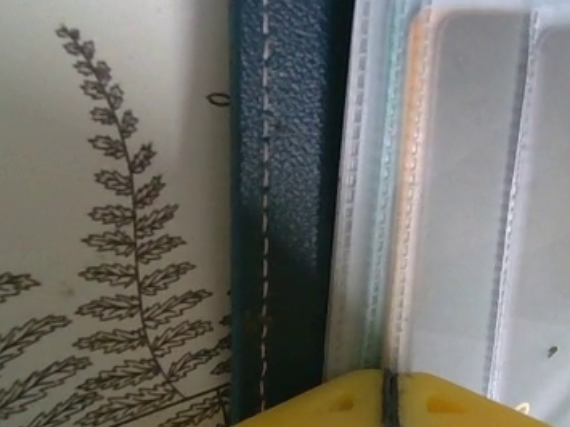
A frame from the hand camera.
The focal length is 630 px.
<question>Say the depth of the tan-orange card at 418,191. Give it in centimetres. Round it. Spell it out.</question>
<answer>eight centimetres</answer>
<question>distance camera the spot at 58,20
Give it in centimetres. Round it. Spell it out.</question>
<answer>seven centimetres</answer>
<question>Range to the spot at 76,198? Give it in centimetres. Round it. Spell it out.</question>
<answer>seven centimetres</answer>
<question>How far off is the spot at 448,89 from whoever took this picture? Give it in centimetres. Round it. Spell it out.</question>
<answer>eight centimetres</answer>
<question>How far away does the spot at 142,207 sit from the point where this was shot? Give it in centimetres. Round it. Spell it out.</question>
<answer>eight centimetres</answer>
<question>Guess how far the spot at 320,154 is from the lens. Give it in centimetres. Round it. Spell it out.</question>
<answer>eight centimetres</answer>
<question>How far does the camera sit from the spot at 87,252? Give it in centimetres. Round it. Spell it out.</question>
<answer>seven centimetres</answer>
